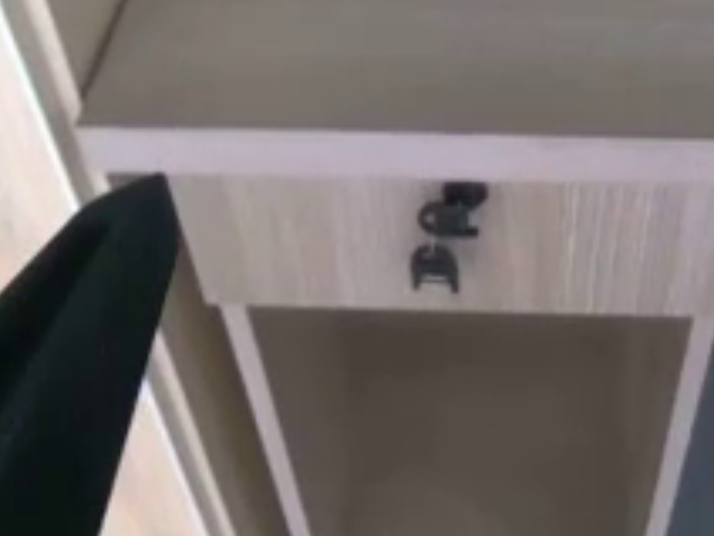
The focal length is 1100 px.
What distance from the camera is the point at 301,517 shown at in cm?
82.1

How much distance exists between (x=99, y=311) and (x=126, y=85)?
16.78 inches

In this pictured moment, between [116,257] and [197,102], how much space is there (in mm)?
404

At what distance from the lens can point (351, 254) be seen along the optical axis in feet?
1.854

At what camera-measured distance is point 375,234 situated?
0.549 metres

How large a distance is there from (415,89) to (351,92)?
0.029 metres

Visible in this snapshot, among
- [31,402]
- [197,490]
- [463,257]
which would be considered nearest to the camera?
[31,402]

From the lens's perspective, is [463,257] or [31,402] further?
[463,257]

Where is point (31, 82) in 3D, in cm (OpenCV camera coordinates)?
(-13.3, -7.7, 49.0)

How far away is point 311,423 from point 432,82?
385 mm

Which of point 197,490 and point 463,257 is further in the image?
point 197,490

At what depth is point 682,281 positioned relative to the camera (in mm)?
562

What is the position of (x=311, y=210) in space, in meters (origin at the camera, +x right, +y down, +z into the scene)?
(-0.020, -0.027, 0.545)

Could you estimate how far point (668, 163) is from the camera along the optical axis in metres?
0.483

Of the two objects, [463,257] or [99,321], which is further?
[463,257]

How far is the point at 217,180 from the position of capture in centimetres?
53.8

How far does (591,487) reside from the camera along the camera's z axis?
97.5cm

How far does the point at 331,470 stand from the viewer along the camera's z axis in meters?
0.926

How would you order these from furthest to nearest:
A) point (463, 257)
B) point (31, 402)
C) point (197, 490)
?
point (197, 490) > point (463, 257) > point (31, 402)

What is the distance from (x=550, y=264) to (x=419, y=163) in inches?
4.12

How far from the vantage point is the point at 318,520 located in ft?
2.846

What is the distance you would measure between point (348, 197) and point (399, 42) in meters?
0.077

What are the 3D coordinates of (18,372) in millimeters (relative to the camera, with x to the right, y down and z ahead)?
(-29, 9, 102)
